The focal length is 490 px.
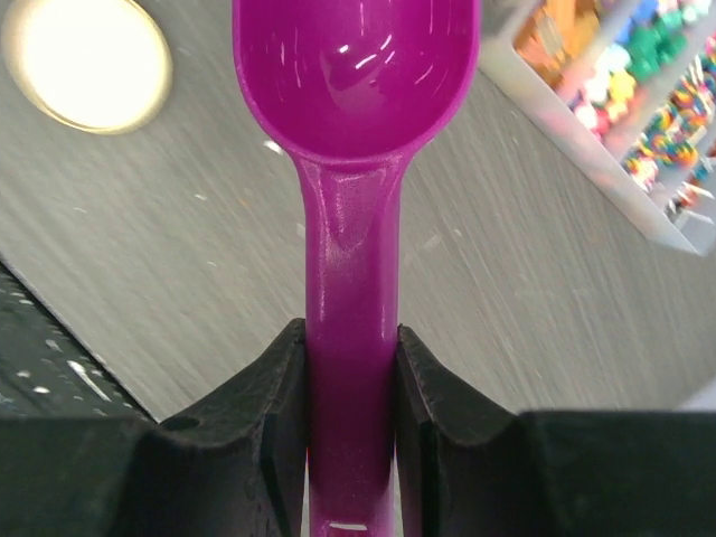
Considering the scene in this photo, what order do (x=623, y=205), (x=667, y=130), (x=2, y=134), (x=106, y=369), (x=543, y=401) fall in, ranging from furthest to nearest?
(x=543, y=401) → (x=623, y=205) → (x=667, y=130) → (x=106, y=369) → (x=2, y=134)

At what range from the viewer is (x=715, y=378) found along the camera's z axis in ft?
1.97

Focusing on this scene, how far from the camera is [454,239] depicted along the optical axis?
422mm

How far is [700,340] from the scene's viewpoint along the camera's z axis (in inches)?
22.41

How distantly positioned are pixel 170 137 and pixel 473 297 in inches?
11.23

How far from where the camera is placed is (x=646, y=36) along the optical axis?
380mm

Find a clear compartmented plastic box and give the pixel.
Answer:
[593, 150]

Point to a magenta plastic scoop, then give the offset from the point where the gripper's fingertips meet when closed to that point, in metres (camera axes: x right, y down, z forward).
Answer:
[355,78], offset (0.001, -0.066, -0.030)

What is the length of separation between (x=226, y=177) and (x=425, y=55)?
0.26m

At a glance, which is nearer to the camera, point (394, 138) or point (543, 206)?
point (394, 138)

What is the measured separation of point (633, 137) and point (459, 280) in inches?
7.31

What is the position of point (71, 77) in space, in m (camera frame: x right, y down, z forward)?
(-0.176, -0.117, 0.298)

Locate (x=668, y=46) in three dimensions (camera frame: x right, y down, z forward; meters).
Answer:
(0.253, -0.181, 0.389)

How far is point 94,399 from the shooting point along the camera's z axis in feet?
1.18

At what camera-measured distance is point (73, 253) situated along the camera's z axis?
0.33 m

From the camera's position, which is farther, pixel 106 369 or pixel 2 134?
pixel 106 369

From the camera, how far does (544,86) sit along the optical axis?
34.6 cm

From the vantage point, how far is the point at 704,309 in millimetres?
555

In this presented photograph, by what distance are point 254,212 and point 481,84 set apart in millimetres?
208
